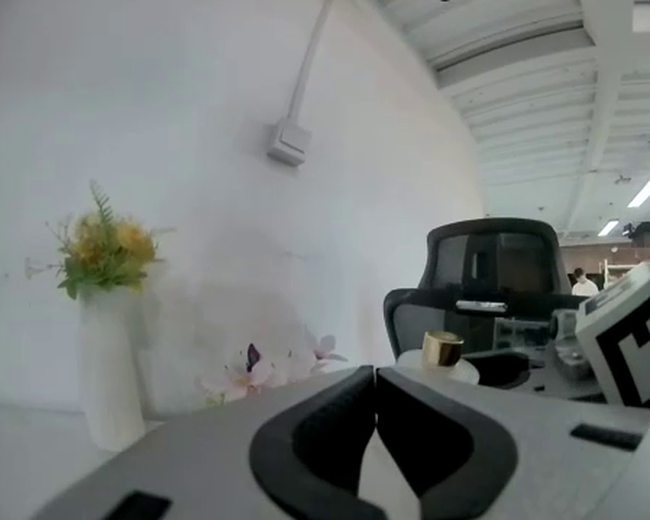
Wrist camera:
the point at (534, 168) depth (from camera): 187.8cm
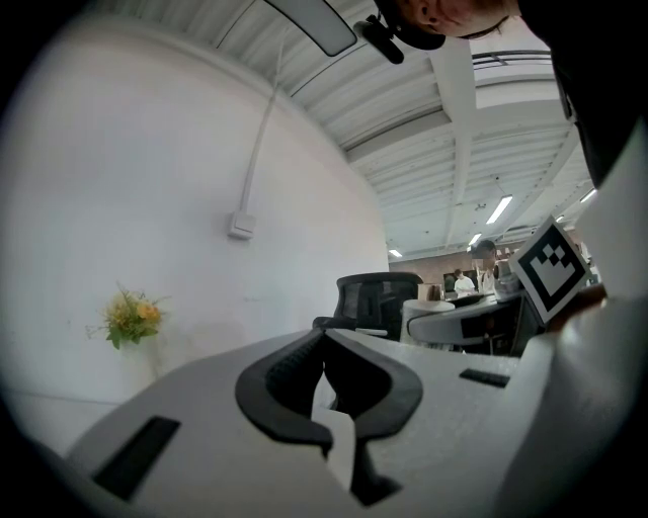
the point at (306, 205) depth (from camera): 88.7cm
